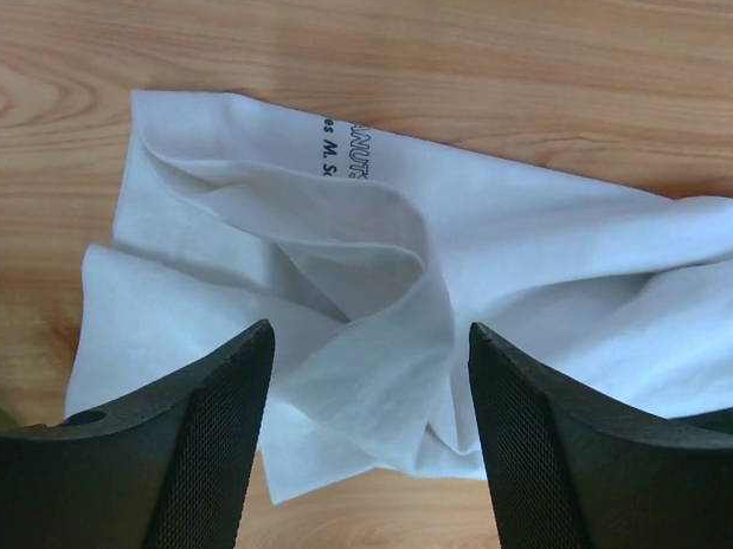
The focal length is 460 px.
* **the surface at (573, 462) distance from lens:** 2.8 inches.
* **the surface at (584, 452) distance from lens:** 2.7 inches.
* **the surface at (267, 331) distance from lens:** 5.7 inches.
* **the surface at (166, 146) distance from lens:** 6.5 inches.
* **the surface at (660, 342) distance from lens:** 6.7 inches.
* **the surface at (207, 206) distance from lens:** 6.7 inches.
